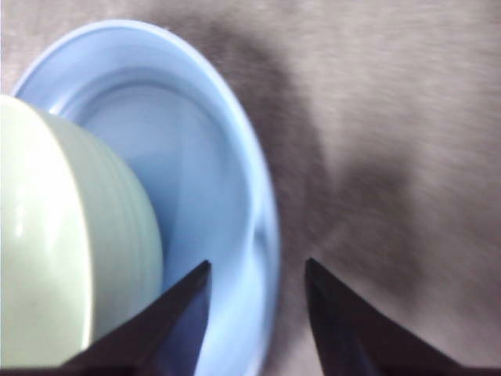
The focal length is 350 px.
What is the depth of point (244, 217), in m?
0.142
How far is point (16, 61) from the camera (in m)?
0.250
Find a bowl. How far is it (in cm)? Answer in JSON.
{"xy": [75, 281], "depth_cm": 17.5}
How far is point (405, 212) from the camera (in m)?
0.117
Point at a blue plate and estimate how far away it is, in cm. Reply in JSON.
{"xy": [129, 81], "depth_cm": 18.1}
